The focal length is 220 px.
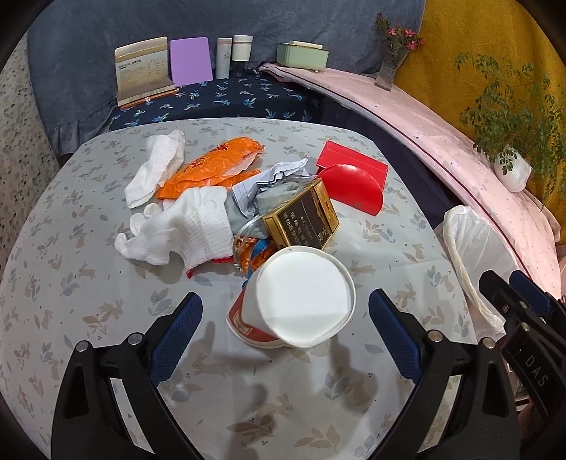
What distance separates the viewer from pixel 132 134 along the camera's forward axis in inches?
13.13

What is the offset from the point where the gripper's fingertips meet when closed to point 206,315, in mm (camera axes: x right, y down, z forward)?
(-64, 36, 30)

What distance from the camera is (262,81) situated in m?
0.74

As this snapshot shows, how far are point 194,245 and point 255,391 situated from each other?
12.5 centimetres

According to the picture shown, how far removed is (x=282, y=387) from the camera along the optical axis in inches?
5.19

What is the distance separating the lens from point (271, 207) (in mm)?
164

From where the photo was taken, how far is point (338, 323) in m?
0.09

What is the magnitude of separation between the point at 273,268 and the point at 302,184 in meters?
0.12

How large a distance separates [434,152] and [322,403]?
50.5cm

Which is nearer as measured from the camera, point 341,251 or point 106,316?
point 106,316

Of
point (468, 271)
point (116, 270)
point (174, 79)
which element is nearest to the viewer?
point (116, 270)

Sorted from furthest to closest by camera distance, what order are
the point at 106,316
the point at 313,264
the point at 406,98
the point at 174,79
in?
the point at 406,98 → the point at 174,79 → the point at 106,316 → the point at 313,264

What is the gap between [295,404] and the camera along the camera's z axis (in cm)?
12.4

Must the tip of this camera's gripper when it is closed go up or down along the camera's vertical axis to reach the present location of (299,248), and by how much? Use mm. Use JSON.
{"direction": "up", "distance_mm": 25}

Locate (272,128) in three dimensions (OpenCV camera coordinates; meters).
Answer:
(-0.022, -0.187, 0.372)

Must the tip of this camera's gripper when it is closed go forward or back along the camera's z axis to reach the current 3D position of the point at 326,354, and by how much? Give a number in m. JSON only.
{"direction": "forward", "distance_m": 0.022}

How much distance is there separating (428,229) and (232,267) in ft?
0.86

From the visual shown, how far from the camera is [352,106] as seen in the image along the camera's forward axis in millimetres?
512

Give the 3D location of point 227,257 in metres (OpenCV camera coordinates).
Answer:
(-0.046, 0.022, 0.171)

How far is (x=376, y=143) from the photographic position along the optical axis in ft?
2.07

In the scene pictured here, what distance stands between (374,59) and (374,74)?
10.8 centimetres

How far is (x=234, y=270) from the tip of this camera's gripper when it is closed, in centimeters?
7.4

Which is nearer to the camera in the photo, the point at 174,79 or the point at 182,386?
the point at 182,386

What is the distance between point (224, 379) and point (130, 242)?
0.14 m

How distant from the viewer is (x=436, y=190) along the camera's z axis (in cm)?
48.5

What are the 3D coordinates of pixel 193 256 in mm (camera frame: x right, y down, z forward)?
(-74, 22, 168)

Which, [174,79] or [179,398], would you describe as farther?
[174,79]
